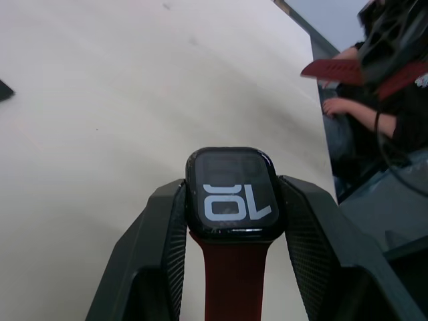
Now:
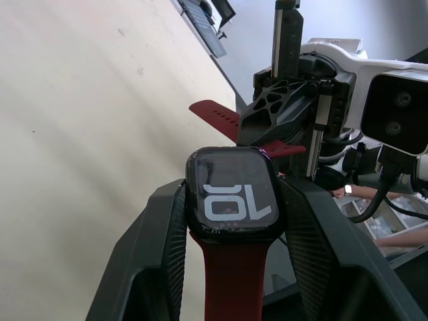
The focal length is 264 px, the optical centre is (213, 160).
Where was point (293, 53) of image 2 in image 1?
out of view
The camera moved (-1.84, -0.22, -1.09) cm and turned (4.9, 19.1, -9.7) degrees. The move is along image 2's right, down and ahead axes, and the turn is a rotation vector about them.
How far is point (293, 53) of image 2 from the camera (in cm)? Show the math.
Same point in image 1: out of view, so can't triangulate
Depth ~ 14.2 cm
